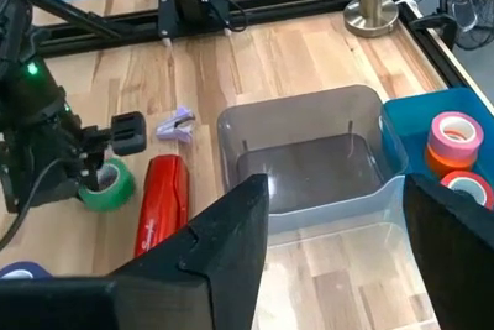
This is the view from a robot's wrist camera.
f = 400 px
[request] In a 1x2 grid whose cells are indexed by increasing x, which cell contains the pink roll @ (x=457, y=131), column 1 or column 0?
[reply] column 1
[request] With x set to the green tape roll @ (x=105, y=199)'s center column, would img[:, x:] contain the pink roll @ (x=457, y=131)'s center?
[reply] yes
